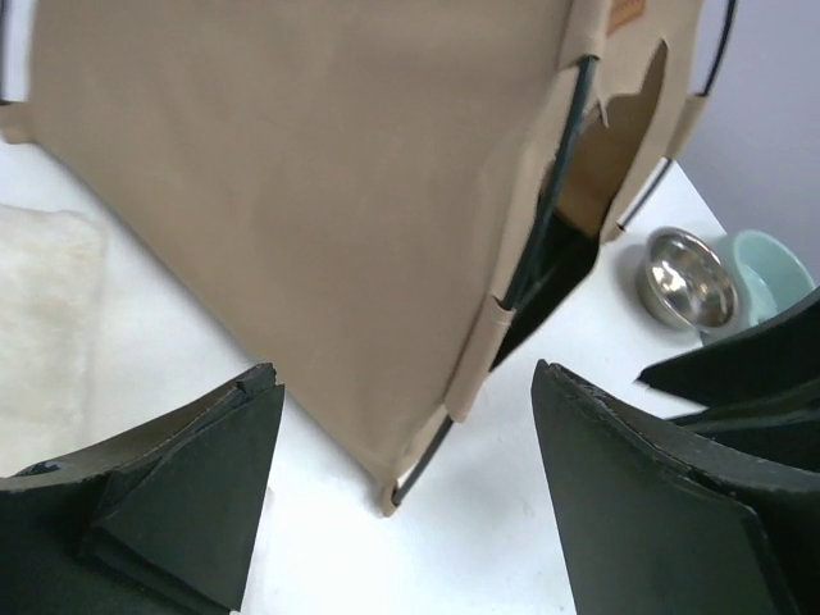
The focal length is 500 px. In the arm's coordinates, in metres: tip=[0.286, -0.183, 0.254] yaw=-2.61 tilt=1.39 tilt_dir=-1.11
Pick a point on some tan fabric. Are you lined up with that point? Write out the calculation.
Tan fabric: pixel (331, 163)
Spot straight below the gripper: (278, 500)
Gap right in the picture ≈ -0.018 m, ignoring height (the point only appears right of the landing spot because of the viewpoint)
Gap up in the picture ≈ 0.135 m
Picture right, in the arm's axes = (cos(yaw), sin(yaw)) = (cos(-2.61), sin(-2.61)) = (-0.862, -0.507)
Picture up, in the arm's axes = (-sin(yaw), cos(yaw)) = (0.507, -0.862)
Move = gap right × picture right + gap up × picture up = -0.018 × (-0.862, -0.507) + 0.135 × (0.507, -0.862) = (0.084, -0.107) m
New position = tip + move = (0.286, -0.183) + (0.084, -0.107) = (0.370, -0.290) m
Length of the move = √(0.084² + (-0.107)²) = 0.136 m
Lined up (within 0.02 m)? 0.136 ≥ 0.02, so no
